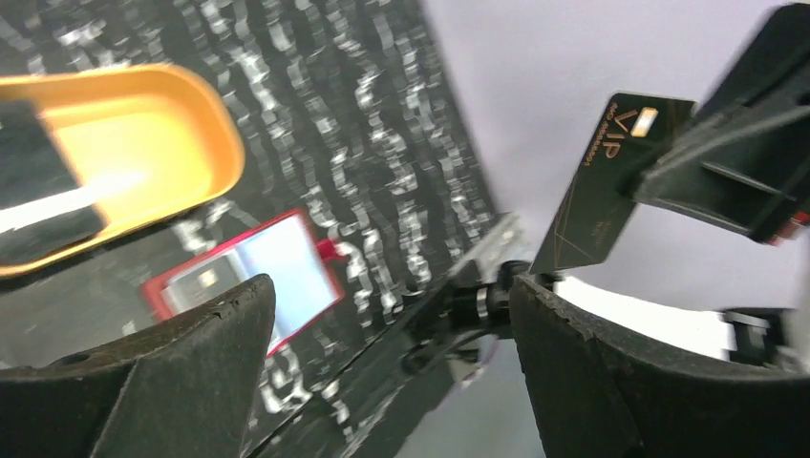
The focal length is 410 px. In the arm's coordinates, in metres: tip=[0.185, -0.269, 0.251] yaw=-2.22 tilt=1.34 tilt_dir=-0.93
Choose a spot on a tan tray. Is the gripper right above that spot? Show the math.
Tan tray: pixel (138, 121)
Going straight down, the gripper lands at: (143, 327)
Error right in the image ≈ -0.034 m
Error up in the image ≈ 0.151 m
Image right, in the arm's axes = (cos(yaw), sin(yaw)) = (cos(-2.22), sin(-2.22)) = (-0.605, -0.797)
Image up, in the arm's axes = (-sin(yaw), cos(yaw)) = (0.797, -0.605)
Move = error right × image right + error up × image up = -0.034 × (-0.605, -0.797) + 0.151 × (0.797, -0.605) = (0.141, -0.064) m
Target = tip + move = (0.185, -0.269) + (0.141, -0.064) = (0.326, -0.333) m
Length of the move = √(0.141² + (-0.064)²) = 0.155 m
Lined up (within 0.02 m)? 0.155 ≥ 0.02, so no
